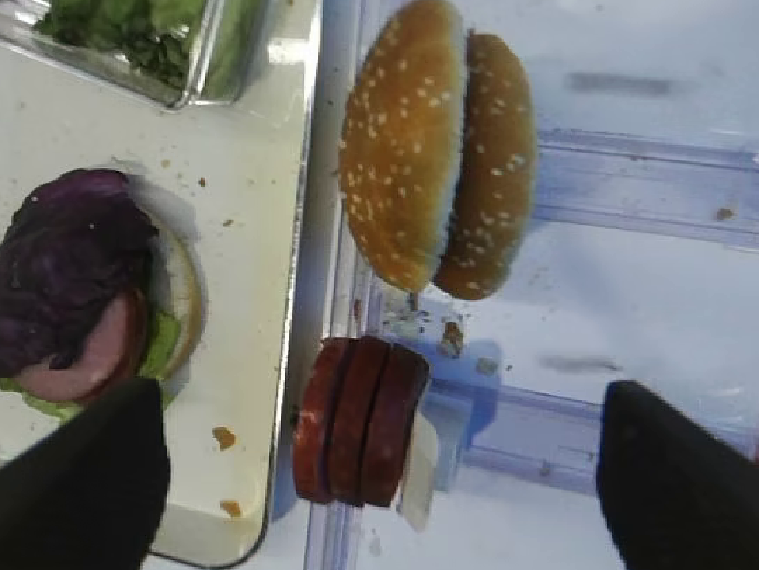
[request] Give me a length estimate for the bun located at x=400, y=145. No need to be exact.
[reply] 9 centimeters or so.
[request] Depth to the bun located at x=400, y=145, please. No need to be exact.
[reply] 19 centimeters from the camera.
